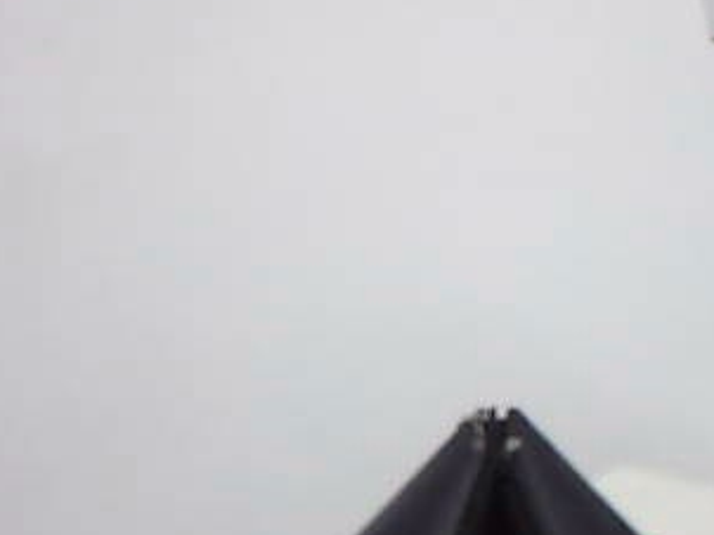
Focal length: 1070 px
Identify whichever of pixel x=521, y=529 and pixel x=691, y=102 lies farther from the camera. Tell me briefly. Between pixel x=521, y=529 and pixel x=691, y=102, the greater distance from the camera belongs to pixel x=691, y=102.
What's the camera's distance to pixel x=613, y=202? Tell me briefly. The z-distance from the camera to pixel x=613, y=202 is 984 millimetres.
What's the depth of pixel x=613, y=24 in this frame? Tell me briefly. Pixel x=613, y=24 appears at a camera distance of 984 millimetres.
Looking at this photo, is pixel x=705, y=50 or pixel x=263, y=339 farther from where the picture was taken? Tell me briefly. Comparing pixel x=705, y=50 with pixel x=263, y=339, the object at greater depth is pixel x=705, y=50.
